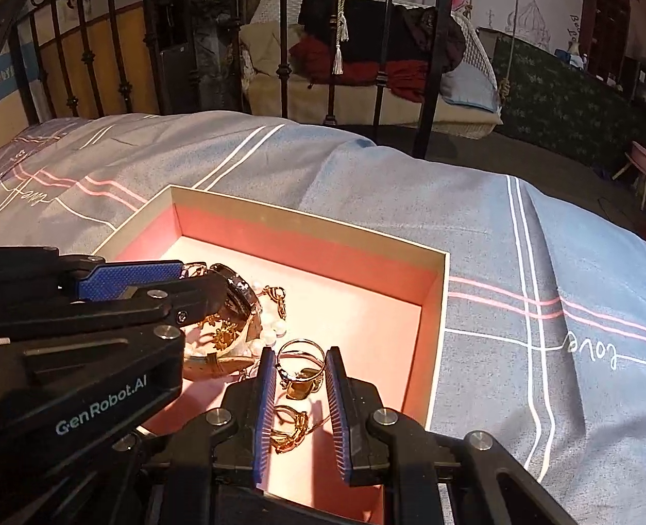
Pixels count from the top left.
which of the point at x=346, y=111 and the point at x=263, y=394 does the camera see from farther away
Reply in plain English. Out of the point at x=346, y=111 and the point at x=263, y=394, the one further from the camera is the point at x=346, y=111.
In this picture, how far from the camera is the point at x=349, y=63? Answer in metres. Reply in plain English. Along the camera's viewing axis, the point at x=349, y=63 is 1.059 m out.
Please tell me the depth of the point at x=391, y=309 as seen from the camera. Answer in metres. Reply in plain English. The distance between the lens and the point at x=391, y=309 is 0.204 m.
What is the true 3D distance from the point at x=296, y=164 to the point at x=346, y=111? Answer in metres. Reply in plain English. Measured in 3D, the distance from the point at x=296, y=164 to the point at x=346, y=111 is 0.919 m.
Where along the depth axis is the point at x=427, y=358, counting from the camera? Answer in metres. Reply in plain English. From where the picture was taken, the point at x=427, y=358 is about 0.141 m away.
